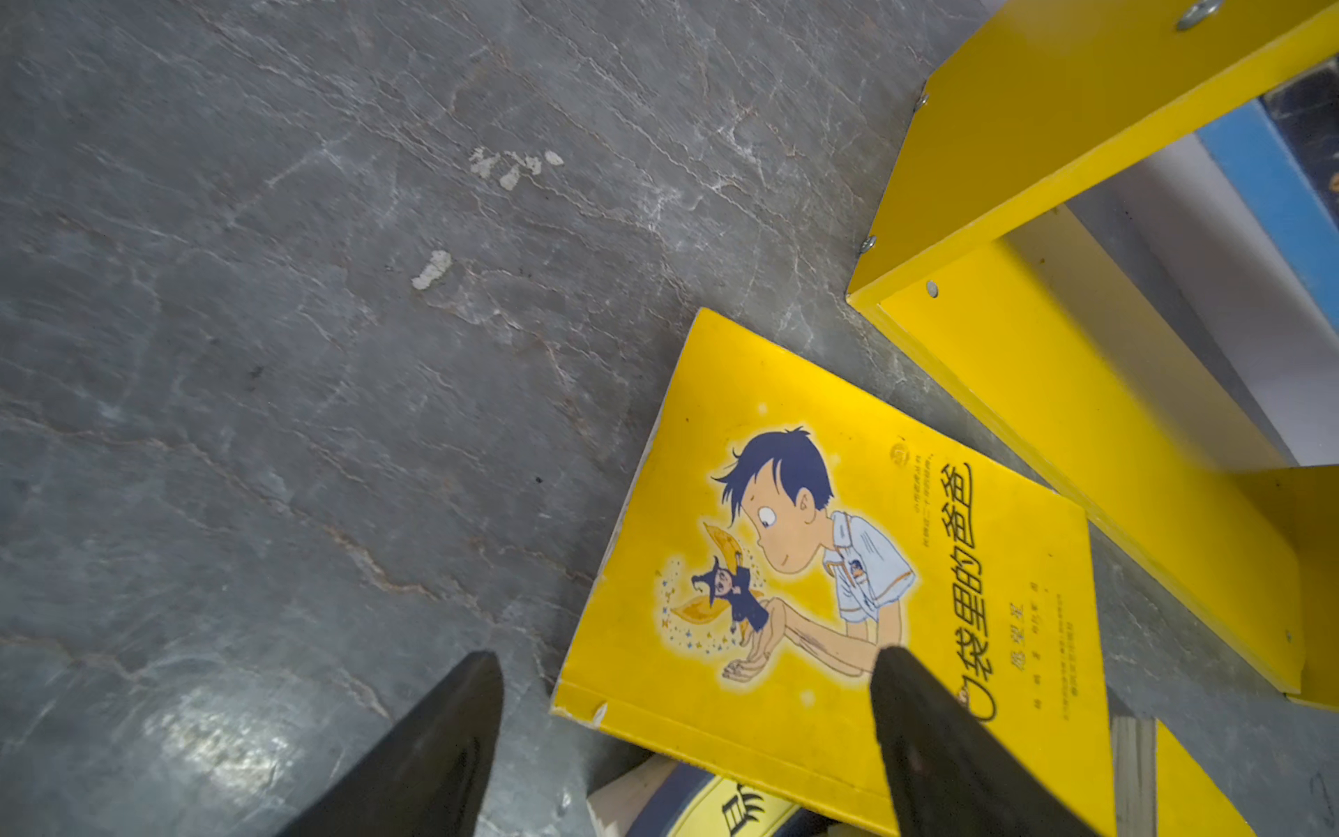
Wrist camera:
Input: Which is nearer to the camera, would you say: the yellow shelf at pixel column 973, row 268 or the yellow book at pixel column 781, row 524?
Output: I'd say the yellow book.
